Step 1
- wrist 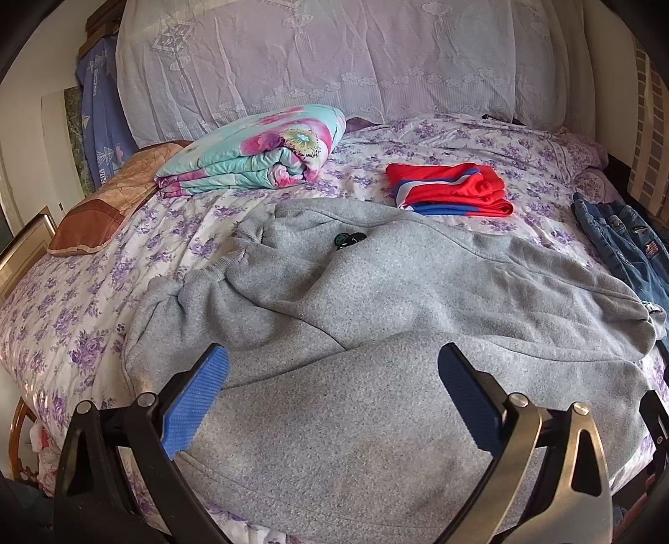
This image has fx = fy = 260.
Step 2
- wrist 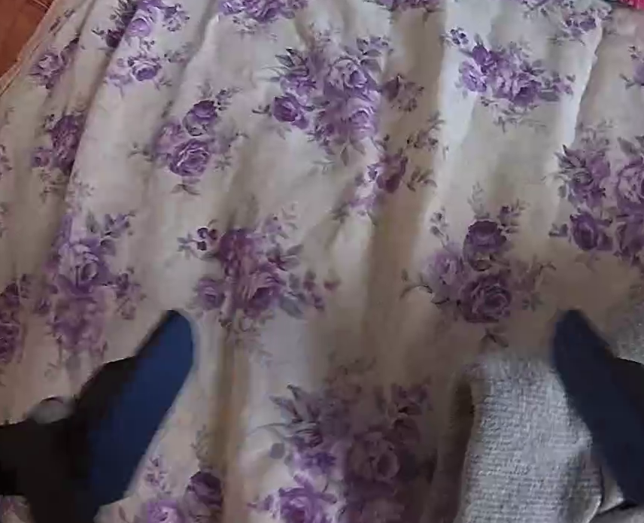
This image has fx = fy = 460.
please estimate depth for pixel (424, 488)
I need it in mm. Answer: That's 144 mm.
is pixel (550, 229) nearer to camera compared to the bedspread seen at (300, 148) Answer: Yes
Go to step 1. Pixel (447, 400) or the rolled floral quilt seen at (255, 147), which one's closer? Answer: Pixel (447, 400) is closest.
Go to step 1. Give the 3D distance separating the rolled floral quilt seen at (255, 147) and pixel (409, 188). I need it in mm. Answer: Approximately 314 mm.
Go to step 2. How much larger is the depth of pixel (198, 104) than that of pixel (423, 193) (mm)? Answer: 39 mm more distance.
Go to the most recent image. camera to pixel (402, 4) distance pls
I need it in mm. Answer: 221 mm from the camera.
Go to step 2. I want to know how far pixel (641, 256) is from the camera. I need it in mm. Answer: The depth is 159 mm.
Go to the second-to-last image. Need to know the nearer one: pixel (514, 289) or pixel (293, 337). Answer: I'd say pixel (293, 337).
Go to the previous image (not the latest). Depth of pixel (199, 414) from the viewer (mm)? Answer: 77 mm, roughly.
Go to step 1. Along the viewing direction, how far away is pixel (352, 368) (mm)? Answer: Close to 153 mm.
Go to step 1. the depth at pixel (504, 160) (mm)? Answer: 556 mm from the camera.
